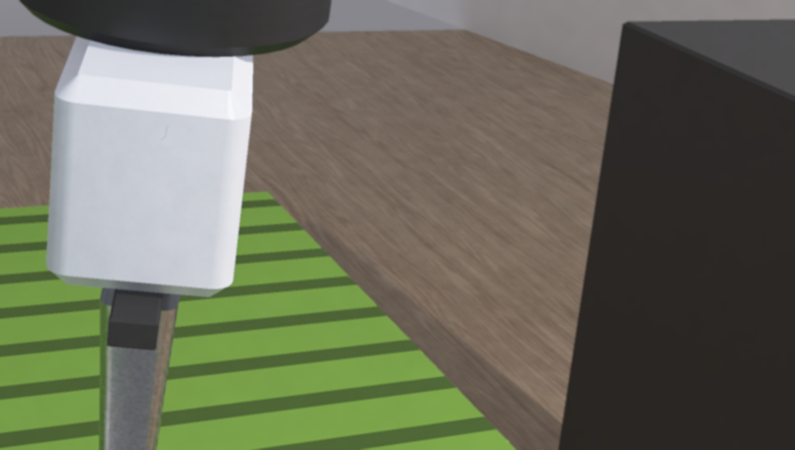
<question>Tell me which of pixel (x=613, y=252) and pixel (x=245, y=241) sits nearer to the lens. Use a full sentence.</question>
<answer>From the camera's viewpoint, the closer of pixel (x=613, y=252) and pixel (x=245, y=241) is pixel (x=245, y=241).</answer>
<question>Pixel (x=169, y=62) — depth? Use a full sentence.</question>
<answer>The range from the camera to pixel (x=169, y=62) is 26 cm.</answer>
<question>What's the distance from my viewpoint to pixel (x=173, y=138)? Use a full sentence.</question>
<answer>The distance from the camera to pixel (x=173, y=138) is 25 cm.</answer>
<question>Tell me the distance from the camera to pixel (x=166, y=159). Use a full sentence.</question>
<answer>The distance from the camera to pixel (x=166, y=159) is 25 cm.</answer>
<question>What's the camera depth reading for pixel (x=97, y=14)? Use a full sentence.</question>
<answer>From the lens, pixel (x=97, y=14) is about 26 cm away.</answer>
<question>Estimate the camera's range to pixel (x=47, y=123). Use a full sentence.</question>
<answer>Along the camera's viewing axis, pixel (x=47, y=123) is 365 cm out.</answer>
